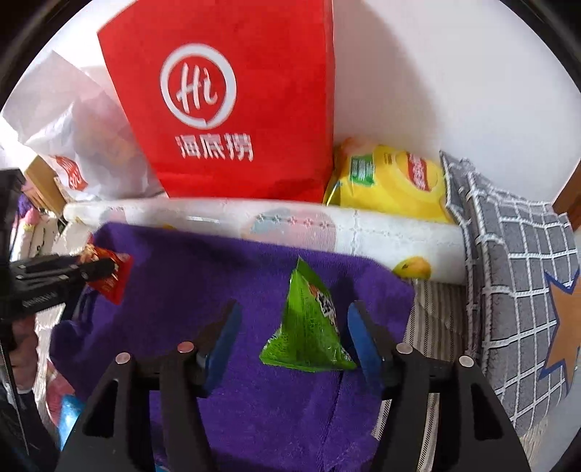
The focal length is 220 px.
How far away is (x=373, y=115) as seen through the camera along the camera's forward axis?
232 millimetres

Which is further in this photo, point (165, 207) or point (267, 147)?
point (165, 207)

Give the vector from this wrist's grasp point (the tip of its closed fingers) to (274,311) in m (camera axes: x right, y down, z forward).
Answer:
(-0.018, 0.018, 0.054)

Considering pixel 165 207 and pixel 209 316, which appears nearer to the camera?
pixel 209 316

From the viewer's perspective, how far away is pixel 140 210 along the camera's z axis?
0.711 feet

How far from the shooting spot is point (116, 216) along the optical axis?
219mm

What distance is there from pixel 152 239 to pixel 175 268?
0.146 ft

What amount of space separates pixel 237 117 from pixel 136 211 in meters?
0.166

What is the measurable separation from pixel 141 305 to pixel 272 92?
0.234 metres

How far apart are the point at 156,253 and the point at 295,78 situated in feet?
0.717

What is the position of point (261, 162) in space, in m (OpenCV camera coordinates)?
(-0.031, -0.080, 0.196)

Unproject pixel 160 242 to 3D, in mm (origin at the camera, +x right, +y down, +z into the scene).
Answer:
(-146, -5, 212)

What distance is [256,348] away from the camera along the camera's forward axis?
0.168 meters

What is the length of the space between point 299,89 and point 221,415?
255 millimetres

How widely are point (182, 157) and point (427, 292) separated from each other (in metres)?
0.297

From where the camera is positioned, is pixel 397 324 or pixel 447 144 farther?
pixel 447 144

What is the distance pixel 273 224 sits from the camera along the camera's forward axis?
19.3 centimetres

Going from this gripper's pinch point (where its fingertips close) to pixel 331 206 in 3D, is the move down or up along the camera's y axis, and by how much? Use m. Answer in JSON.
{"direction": "up", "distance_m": 0.074}

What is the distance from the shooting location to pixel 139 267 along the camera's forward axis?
213mm

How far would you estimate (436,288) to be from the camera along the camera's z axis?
0.636 feet

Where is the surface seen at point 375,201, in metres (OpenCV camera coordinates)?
(0.080, -0.045, 0.208)

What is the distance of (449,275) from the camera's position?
17.9 cm

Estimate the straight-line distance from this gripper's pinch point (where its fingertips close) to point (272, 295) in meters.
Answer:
0.065

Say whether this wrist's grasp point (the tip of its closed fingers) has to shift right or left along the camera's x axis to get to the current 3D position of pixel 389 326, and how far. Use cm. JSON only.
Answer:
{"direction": "right", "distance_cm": 7.1}

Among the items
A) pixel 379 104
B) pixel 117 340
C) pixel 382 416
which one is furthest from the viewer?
pixel 379 104

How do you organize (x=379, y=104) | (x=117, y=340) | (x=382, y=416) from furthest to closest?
(x=379, y=104) > (x=117, y=340) > (x=382, y=416)

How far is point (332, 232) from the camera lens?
0.187 m
